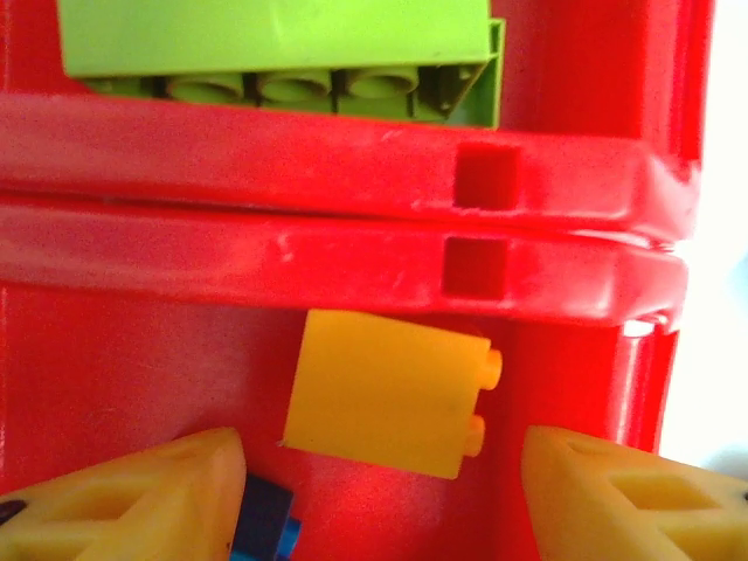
Prompt: Which edge of the image, right or left, should be trimmed inward to remove the yellow brick at column 392, row 392 while keeping the blue brick at column 267, row 524?
Response: right

Prompt: In this photo, which edge of the yellow brick at column 392, row 392 faces toward the blue brick at column 267, row 524: right or left?
Response: left

